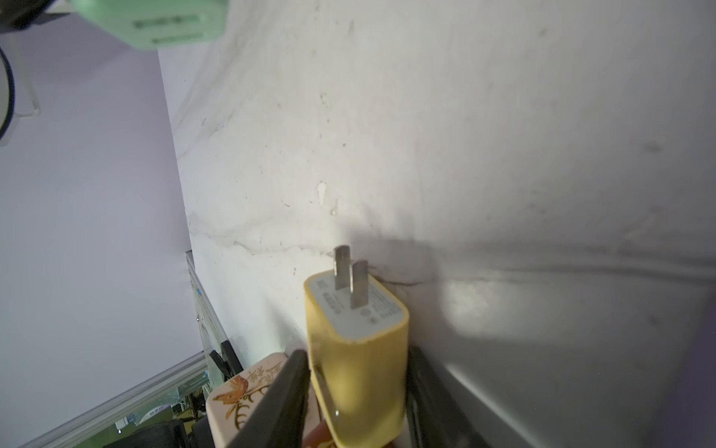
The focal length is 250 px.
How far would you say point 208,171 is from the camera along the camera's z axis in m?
0.26

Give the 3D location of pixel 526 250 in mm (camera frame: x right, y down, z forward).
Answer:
(42, 7, 61)

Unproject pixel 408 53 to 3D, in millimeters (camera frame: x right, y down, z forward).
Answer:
(15, -43, 70)

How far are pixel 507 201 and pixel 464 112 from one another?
23mm

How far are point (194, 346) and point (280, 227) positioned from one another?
2.074 feet

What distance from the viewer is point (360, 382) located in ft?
0.24

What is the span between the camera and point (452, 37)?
0.201 feet

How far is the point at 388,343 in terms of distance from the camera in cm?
7.5

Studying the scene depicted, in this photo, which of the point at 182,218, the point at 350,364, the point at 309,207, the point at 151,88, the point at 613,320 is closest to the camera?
the point at 613,320

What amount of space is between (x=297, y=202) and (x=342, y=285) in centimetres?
5.7

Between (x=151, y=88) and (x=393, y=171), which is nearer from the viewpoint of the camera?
(x=393, y=171)

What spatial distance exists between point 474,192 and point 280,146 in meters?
0.10

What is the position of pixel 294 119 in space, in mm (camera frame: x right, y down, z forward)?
(-28, -45, 119)

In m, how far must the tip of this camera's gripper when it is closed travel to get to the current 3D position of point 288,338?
0.12

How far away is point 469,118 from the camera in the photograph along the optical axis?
6.3 cm

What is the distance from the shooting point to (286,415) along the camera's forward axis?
6.9cm

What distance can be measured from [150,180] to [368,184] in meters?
0.49

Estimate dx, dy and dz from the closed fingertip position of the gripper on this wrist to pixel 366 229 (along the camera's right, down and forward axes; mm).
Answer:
(4, -47, 5)

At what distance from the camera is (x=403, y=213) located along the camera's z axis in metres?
0.09

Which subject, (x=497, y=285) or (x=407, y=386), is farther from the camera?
(x=407, y=386)

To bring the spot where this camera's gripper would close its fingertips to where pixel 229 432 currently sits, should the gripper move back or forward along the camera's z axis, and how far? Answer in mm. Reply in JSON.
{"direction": "forward", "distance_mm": 44}

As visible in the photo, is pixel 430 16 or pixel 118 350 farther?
pixel 118 350

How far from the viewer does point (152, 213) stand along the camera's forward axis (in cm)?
44.9

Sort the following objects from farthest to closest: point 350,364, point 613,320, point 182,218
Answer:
1. point 182,218
2. point 350,364
3. point 613,320

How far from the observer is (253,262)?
0.696ft

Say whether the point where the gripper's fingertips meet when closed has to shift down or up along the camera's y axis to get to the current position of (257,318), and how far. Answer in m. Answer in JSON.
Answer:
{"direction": "down", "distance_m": 0.036}
